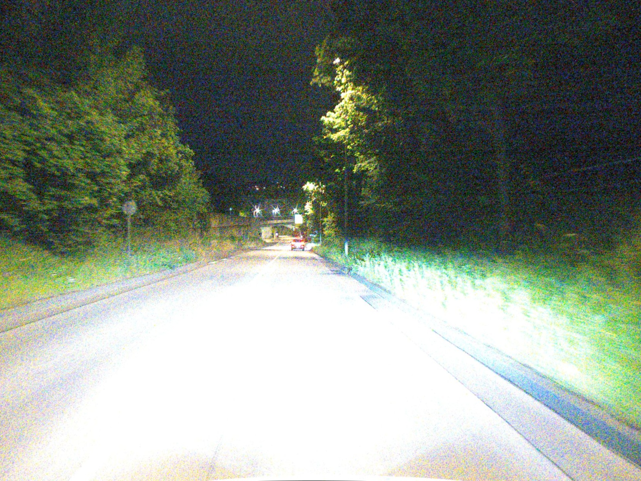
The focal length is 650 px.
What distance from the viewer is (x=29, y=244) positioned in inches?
746

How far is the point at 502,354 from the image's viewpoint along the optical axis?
779 centimetres

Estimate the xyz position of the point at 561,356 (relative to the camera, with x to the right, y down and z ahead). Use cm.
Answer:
(248, 114, 672)

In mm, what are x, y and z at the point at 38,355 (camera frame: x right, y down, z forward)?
(-3628, 1408, 8269)

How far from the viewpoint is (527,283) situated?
11.9 meters

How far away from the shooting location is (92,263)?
19468 millimetres

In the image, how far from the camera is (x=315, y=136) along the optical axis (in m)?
50.8

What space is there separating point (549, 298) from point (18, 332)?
860 centimetres

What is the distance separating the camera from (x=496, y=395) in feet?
21.1

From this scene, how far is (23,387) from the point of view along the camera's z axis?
6.60 meters

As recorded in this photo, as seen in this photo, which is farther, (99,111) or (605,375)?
(99,111)

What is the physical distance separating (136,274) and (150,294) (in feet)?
14.9

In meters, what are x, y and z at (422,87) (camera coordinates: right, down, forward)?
(2.49, -3.57, 15.82)

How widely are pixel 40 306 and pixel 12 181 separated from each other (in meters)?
4.03

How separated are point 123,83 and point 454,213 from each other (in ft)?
38.2

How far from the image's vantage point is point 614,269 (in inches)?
393

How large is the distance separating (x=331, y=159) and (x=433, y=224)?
2978 centimetres

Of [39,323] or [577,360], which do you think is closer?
[577,360]

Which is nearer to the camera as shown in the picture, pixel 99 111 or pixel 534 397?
pixel 534 397

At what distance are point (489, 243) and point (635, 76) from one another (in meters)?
5.65

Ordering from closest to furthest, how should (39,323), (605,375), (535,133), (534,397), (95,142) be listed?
(605,375) < (534,397) < (39,323) < (95,142) < (535,133)

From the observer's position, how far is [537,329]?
828 centimetres

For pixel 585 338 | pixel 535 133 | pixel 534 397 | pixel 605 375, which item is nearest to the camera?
pixel 605 375
